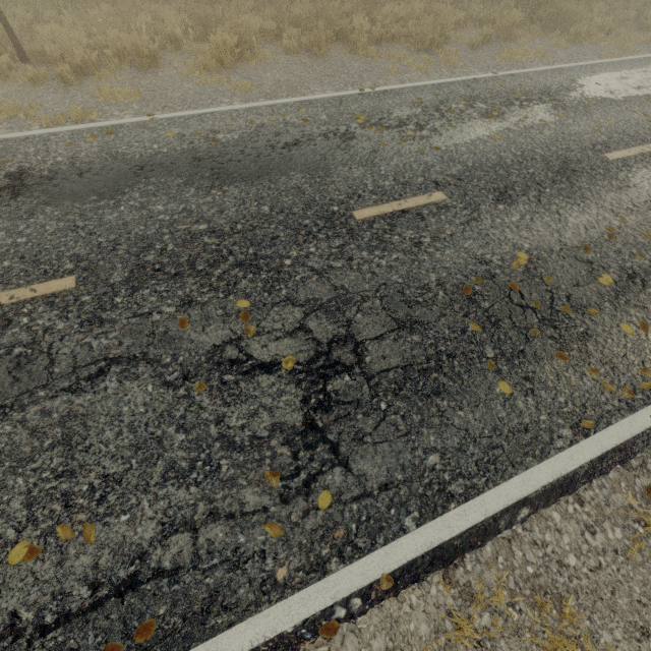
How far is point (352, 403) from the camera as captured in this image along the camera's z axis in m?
3.18

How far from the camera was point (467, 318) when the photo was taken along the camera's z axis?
3.78 m

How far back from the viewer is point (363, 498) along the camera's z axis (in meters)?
2.78

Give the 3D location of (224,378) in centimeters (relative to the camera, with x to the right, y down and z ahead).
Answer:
(-99, 52, 319)

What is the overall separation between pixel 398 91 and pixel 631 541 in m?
8.03

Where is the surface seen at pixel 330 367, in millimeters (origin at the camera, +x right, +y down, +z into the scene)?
(47, 433, 3340)

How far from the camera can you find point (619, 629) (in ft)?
8.48

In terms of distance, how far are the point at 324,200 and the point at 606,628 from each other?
5.18 m

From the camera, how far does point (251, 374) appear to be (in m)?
3.23

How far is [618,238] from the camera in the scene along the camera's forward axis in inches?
184

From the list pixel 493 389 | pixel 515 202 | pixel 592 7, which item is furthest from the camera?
pixel 592 7

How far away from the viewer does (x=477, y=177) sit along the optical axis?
5.20 m

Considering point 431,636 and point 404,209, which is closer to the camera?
point 431,636

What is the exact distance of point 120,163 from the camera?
4.89 metres

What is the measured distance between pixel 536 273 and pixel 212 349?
4098mm

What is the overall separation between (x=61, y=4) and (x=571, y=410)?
1405 centimetres

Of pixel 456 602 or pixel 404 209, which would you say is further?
pixel 404 209

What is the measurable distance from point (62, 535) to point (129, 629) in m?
0.85

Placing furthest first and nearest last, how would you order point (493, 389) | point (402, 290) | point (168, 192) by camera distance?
point (168, 192)
point (402, 290)
point (493, 389)

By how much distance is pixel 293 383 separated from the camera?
10.6ft

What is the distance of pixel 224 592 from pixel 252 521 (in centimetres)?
48

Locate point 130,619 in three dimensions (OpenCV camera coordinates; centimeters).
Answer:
(-137, 207, 229)
